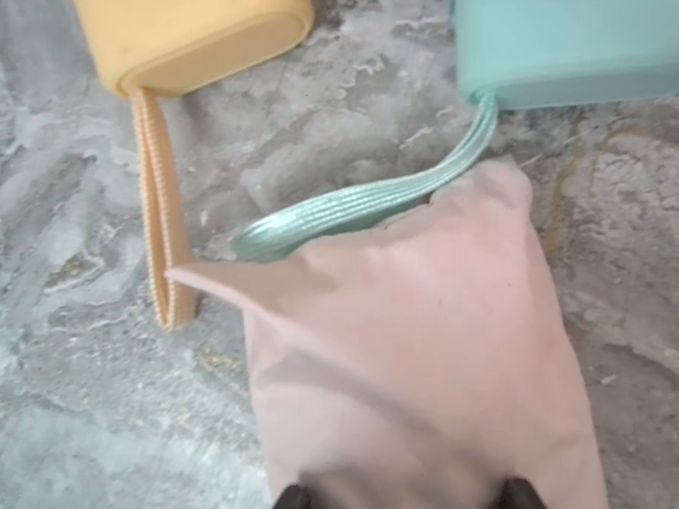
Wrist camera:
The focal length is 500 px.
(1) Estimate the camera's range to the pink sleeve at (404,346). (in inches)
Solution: 3.6
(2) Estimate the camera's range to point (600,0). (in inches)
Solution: 3.6
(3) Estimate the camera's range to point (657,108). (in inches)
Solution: 4.5
